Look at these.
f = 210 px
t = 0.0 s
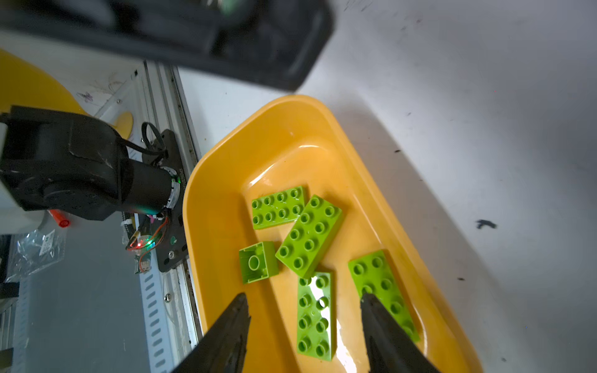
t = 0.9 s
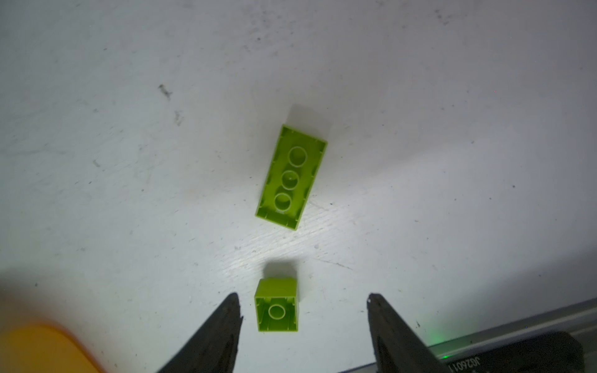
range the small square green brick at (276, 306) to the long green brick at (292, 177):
10.0cm.
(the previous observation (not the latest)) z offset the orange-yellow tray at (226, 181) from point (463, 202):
6.4cm.
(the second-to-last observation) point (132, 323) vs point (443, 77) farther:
Point (132, 323).
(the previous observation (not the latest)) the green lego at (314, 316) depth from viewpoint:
18.4cm.
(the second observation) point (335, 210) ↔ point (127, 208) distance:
16.7cm.
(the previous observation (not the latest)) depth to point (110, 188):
21.3cm.
